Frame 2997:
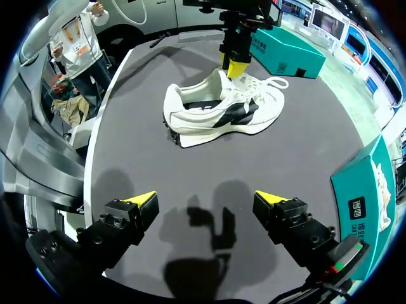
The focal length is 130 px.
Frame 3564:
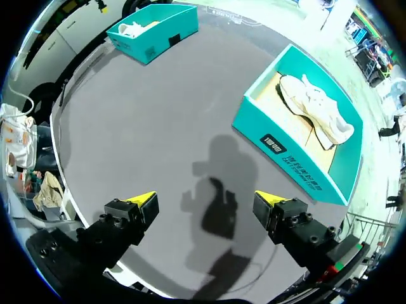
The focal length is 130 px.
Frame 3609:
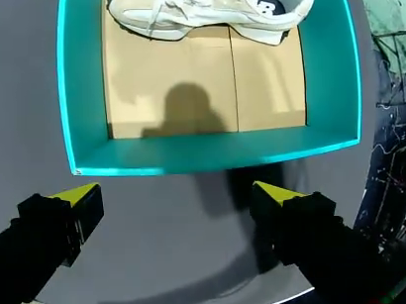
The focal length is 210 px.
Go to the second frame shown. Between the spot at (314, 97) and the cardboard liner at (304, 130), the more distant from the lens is the cardboard liner at (304, 130).
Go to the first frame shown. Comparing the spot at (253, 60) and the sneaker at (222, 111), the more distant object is the spot at (253, 60).
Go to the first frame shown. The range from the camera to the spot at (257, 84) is 24.2 centimetres.
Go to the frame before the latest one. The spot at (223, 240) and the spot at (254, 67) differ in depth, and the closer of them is the spot at (223, 240).
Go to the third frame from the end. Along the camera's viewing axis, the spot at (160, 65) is 46.0 centimetres out.
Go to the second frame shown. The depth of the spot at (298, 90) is 28.7 centimetres.
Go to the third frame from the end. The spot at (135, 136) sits 30.5 centimetres from the camera.
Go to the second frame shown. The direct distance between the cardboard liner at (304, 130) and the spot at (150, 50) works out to 58.9 centimetres.
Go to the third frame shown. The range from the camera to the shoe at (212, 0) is 20.0 centimetres.
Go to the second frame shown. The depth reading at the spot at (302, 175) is 24.9 centimetres.
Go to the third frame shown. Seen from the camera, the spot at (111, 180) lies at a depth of 34.3 centimetres.
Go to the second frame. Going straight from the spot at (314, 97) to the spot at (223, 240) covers 45.6 centimetres.
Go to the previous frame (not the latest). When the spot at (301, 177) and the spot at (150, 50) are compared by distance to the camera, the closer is the spot at (301, 177).
